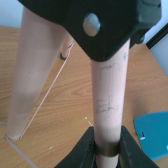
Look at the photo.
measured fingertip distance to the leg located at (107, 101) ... 1.9 inches.
